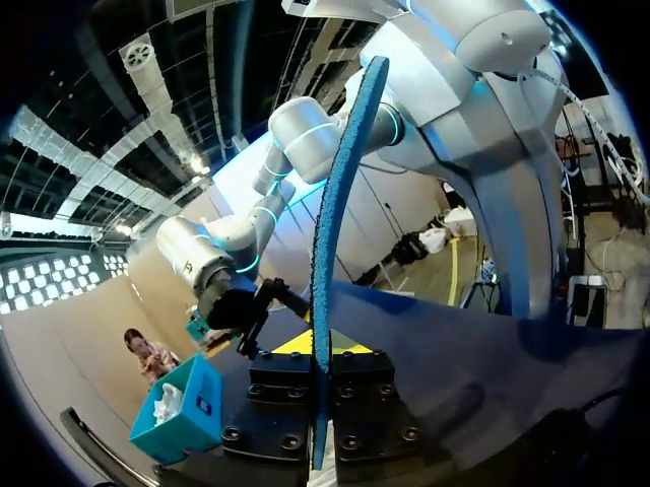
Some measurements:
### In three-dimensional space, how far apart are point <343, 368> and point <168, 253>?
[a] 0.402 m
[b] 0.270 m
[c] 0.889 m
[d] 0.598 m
a

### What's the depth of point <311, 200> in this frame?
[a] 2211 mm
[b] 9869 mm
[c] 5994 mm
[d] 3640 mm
a

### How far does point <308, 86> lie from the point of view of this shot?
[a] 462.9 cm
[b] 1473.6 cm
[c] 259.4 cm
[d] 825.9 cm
a

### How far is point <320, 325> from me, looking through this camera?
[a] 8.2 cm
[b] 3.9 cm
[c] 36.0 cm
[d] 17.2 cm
a

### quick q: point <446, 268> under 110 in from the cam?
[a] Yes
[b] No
a

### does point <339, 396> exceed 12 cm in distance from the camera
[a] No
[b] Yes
a

